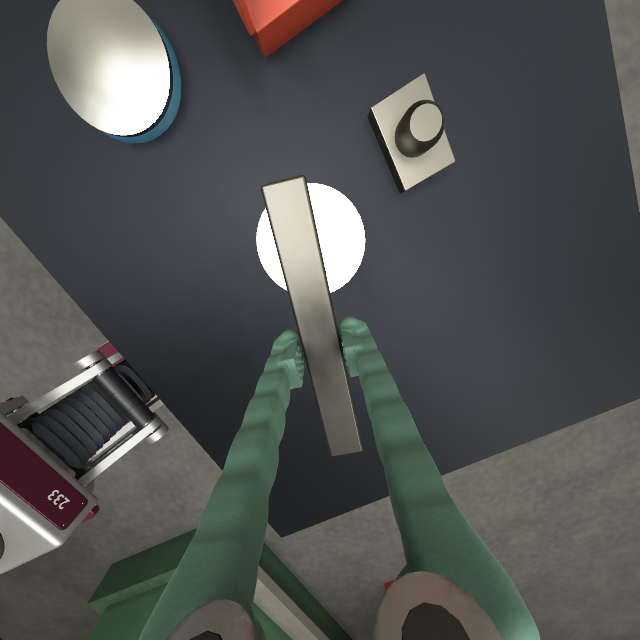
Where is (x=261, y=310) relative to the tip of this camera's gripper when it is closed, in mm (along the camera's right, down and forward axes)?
(-109, -32, 306)

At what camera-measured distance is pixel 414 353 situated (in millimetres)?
504

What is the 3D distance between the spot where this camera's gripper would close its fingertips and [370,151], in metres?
0.36

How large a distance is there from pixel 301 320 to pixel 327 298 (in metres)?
0.02

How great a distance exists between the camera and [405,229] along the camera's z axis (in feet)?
1.42

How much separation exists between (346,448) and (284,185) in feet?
0.56

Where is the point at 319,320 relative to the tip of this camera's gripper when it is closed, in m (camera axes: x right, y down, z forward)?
(-0.002, -0.015, -0.019)

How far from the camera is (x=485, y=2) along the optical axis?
13.55 inches

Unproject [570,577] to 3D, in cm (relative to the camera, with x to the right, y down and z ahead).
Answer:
(184.4, 189.5, 191.7)

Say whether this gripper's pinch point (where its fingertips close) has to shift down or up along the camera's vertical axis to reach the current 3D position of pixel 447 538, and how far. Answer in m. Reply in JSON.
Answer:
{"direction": "down", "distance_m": 0.026}

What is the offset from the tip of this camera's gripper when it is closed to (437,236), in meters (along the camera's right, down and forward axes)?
(0.195, -0.155, 0.264)

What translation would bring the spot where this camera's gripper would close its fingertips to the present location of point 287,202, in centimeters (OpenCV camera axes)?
(-1.8, -7.6, -3.8)

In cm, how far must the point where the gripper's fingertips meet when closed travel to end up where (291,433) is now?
46.0

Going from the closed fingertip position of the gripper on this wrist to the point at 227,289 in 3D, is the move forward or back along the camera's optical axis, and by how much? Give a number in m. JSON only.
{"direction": "forward", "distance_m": 0.294}

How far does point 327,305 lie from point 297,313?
0.02 metres

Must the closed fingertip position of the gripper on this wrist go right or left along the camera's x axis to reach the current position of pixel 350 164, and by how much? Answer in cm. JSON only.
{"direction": "right", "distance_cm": 4.6}

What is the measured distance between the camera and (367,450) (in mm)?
578

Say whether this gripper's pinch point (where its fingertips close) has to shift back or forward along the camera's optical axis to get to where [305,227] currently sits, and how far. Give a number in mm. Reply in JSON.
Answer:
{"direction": "back", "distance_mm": 34}

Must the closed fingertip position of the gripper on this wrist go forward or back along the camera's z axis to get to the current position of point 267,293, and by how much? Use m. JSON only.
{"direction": "forward", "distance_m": 0.296}

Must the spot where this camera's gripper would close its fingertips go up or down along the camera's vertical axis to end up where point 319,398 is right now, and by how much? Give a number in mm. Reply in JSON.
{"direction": "down", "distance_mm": 37}
